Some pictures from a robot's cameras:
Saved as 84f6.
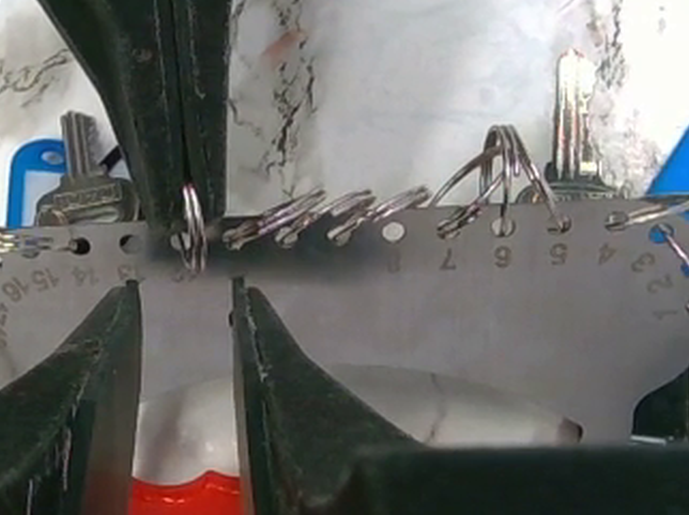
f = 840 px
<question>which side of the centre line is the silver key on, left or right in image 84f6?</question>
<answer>left</answer>
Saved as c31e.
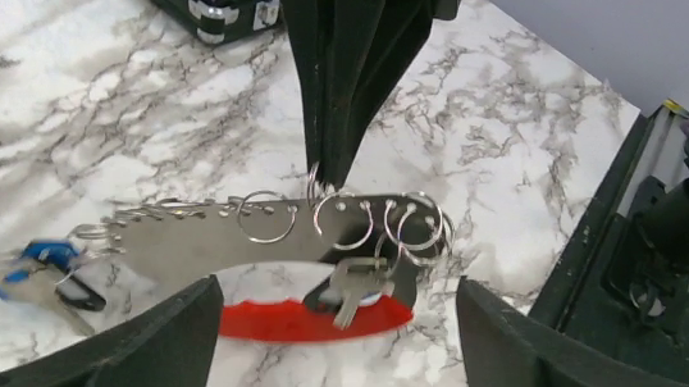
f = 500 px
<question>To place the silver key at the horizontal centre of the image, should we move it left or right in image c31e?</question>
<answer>right</answer>
